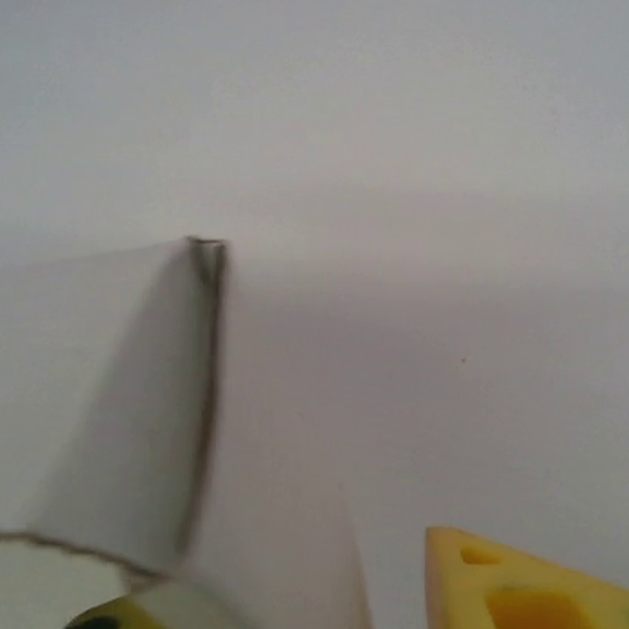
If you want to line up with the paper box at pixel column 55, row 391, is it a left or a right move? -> left
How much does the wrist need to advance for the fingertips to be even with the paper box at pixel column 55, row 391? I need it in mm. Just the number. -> 147
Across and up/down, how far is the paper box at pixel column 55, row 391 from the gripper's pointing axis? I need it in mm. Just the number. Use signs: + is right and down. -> [-146, 62]
